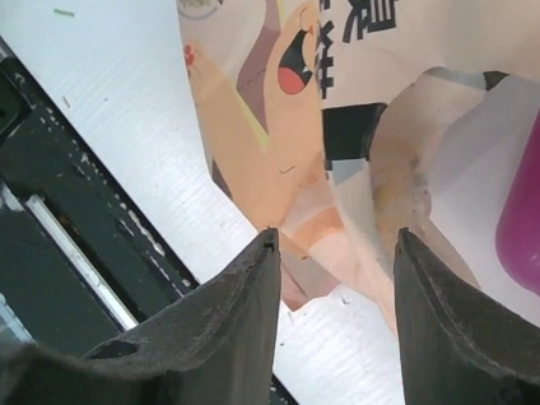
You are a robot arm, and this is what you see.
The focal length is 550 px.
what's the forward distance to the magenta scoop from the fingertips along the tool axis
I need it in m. Approx. 0.084 m.
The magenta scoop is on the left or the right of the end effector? My answer: right.
